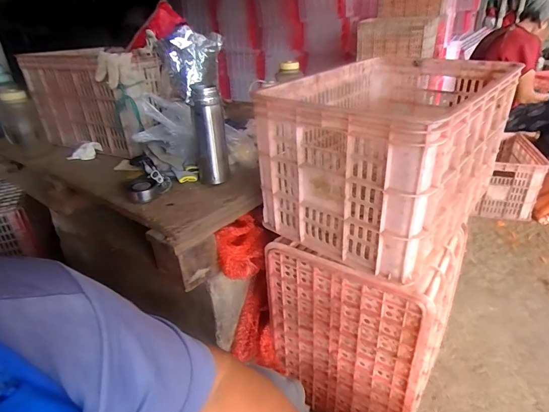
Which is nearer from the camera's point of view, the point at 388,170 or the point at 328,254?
the point at 388,170

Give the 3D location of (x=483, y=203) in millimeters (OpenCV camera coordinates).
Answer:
(972, -11, 1651)

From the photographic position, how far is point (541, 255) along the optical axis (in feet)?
4.641

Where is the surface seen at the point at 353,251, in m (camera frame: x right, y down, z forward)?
(0.141, 0.081, 0.631)

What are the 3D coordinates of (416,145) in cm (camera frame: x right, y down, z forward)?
(19.0, -8.1, 47.4)

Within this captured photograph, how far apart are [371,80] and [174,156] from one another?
552mm

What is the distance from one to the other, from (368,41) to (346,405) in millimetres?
2243

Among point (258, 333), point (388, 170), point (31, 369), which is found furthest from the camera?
point (258, 333)

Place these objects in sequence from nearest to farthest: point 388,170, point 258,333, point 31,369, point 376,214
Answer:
point 31,369 → point 388,170 → point 376,214 → point 258,333

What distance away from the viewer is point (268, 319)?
0.883 metres

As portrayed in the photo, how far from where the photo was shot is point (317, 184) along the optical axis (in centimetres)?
62.1

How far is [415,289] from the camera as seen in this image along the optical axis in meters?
0.590

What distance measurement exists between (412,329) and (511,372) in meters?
0.612

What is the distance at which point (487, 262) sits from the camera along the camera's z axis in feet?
4.696

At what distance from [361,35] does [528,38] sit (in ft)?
3.272

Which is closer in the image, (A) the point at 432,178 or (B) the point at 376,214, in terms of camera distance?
(A) the point at 432,178

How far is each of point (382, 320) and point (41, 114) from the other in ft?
3.828

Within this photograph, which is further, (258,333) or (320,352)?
(258,333)

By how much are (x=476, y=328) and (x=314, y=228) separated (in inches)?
30.89

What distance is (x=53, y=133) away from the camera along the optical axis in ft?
3.823

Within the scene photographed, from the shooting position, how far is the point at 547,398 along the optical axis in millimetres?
913

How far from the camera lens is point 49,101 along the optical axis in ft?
3.558

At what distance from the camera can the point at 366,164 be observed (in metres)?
0.540
